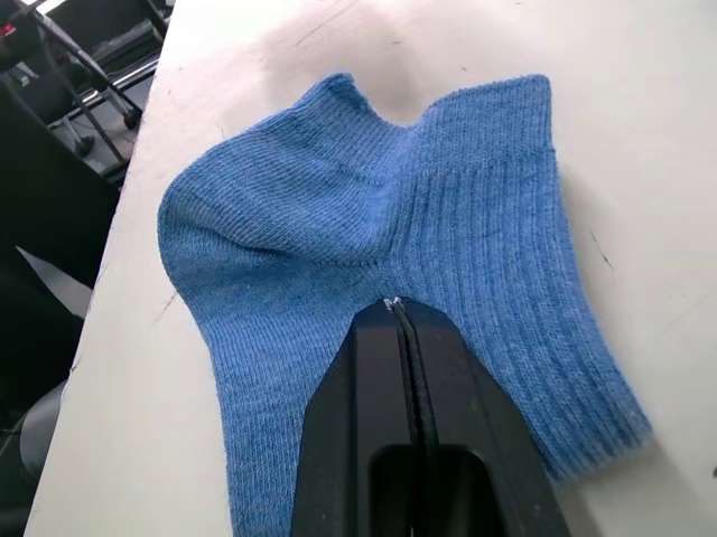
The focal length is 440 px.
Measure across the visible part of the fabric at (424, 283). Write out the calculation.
Physical span ≈ 8.6 cm
Edge pixels: (206, 341), (570, 245)
Span in pixels = √((570 − 206)² + (341 − 245)²) = 376 px
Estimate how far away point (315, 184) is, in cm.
12.0
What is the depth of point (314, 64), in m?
0.23
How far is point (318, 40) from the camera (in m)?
0.24
